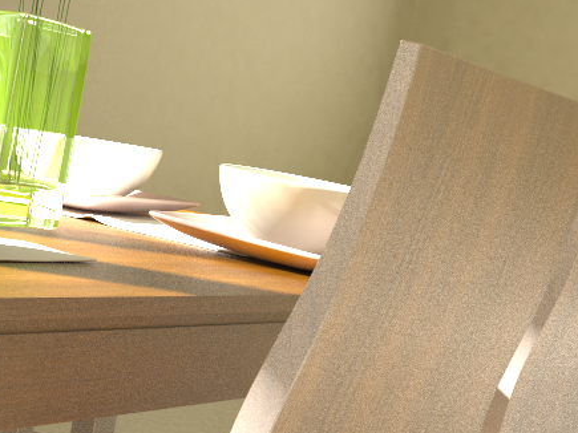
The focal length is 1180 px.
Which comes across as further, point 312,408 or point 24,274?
point 24,274

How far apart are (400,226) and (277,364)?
129mm

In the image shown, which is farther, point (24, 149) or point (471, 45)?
point (471, 45)

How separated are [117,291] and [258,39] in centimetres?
527

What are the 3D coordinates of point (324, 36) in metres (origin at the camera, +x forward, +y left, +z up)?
(6.68, -0.20, 1.02)

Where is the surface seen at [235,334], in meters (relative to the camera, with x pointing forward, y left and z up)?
(1.15, 0.05, -0.11)

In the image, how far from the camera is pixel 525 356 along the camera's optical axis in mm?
1298

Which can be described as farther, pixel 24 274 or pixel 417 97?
pixel 24 274

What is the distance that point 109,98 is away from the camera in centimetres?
542

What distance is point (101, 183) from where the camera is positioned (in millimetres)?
1832

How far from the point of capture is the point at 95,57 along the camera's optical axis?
5.31 metres

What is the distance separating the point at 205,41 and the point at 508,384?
4.73 metres

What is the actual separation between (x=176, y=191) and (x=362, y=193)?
5.13m

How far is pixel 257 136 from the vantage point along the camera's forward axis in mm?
6335

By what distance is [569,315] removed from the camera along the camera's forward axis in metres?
1.34

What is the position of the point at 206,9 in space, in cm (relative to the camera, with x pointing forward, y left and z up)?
(584, 40, 102)

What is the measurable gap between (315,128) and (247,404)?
234 inches

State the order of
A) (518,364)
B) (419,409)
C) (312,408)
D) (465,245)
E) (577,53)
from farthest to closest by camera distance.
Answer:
(577,53) → (518,364) → (419,409) → (465,245) → (312,408)

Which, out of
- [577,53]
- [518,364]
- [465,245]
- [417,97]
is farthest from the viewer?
[577,53]

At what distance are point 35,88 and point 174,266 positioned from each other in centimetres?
30

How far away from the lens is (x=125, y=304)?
1.01 meters

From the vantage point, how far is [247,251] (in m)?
1.46

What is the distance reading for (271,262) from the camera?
149 centimetres
